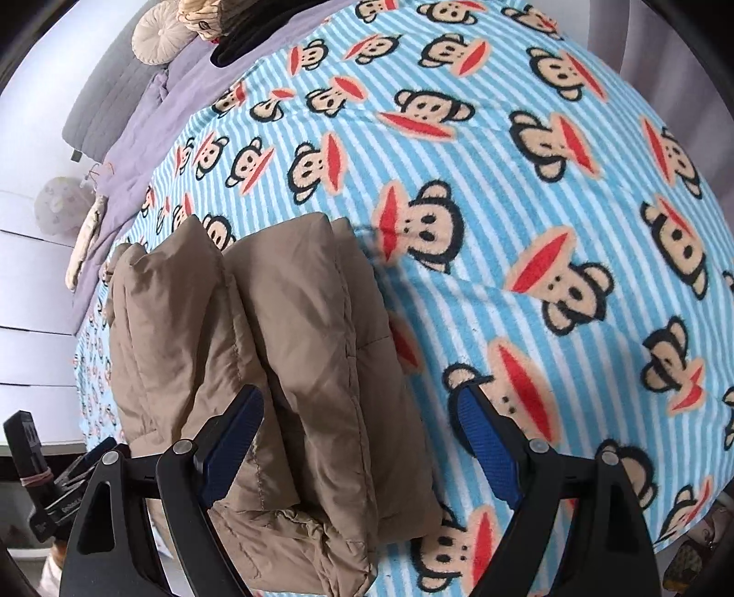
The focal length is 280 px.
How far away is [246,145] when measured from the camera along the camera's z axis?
308mm

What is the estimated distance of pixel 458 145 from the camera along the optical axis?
188 millimetres

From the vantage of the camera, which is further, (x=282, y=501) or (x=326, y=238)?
(x=326, y=238)

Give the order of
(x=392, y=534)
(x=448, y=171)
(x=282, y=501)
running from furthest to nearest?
(x=448, y=171)
(x=392, y=534)
(x=282, y=501)

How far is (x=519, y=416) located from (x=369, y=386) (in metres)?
0.10

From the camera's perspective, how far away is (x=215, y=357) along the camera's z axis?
0.423 feet

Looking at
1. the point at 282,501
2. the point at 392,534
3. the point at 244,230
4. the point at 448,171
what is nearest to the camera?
the point at 282,501

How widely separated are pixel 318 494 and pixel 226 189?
351 mm

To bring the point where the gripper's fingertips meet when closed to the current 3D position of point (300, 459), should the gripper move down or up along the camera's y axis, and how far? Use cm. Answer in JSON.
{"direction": "down", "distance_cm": 3.8}

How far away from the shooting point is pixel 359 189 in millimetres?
224

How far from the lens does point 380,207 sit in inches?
8.42

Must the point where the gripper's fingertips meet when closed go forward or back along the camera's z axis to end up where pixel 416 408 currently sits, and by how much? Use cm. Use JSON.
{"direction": "forward", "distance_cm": 5.9}

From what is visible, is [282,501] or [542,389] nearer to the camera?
[282,501]

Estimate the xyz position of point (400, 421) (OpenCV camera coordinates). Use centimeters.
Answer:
(2.4, 6.4, 15.9)

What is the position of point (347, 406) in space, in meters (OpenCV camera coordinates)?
(-0.006, 0.043, 0.128)

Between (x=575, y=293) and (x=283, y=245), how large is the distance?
0.613 ft

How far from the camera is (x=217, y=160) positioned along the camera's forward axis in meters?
0.33

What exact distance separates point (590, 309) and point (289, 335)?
0.19m

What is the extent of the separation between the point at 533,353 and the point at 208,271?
0.652 feet

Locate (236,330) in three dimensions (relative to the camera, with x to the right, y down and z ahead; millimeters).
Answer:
(-63, 8, 135)

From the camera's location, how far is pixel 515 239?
0.17 metres

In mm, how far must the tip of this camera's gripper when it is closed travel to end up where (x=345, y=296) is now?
50

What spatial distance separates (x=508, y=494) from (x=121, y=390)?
0.24 m

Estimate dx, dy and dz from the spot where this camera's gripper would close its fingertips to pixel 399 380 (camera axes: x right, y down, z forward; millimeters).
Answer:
(23, 4, 39)

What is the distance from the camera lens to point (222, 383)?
0.414 ft

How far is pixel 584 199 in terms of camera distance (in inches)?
5.62

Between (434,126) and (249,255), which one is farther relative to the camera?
(434,126)
